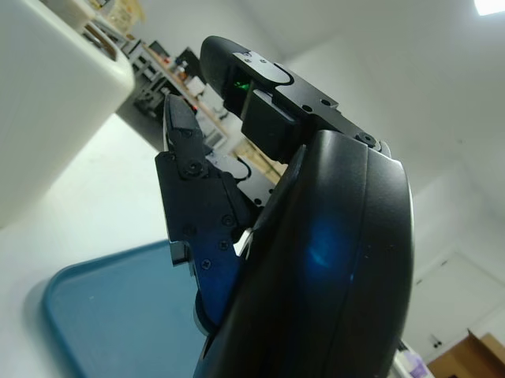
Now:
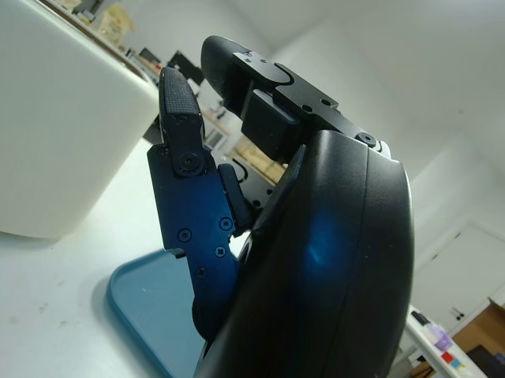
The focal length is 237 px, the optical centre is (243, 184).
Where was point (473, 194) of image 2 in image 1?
[463, 224]
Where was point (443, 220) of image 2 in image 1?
[431, 246]
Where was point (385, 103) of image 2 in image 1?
[386, 124]
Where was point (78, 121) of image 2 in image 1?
[22, 96]
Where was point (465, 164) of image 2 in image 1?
[458, 193]
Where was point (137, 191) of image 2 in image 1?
[112, 184]
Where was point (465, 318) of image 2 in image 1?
[442, 347]
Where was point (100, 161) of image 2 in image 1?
[50, 146]
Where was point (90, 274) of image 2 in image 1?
[29, 274]
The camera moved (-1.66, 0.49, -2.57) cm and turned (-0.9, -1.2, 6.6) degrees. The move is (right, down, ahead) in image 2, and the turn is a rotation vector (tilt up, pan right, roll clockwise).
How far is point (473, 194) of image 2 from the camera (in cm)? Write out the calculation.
Same point in image 1: (463, 224)
Lens distortion: small
Without the rotation = (463, 224) rotated by (0.9, 1.2, -6.6) degrees = (475, 195)
Disparity in x = 475 - 473 = 2 px, too small to triangulate
Estimated depth ~ 334.6 cm
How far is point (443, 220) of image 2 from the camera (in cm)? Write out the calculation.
Same point in image 1: (431, 246)
Lens distortion: small
Without the rotation = (431, 246) rotated by (0.9, 1.2, -6.6) degrees = (444, 221)
Disparity in x = 444 - 443 = 1 px, too small to triangulate
Estimated depth ~ 346.1 cm
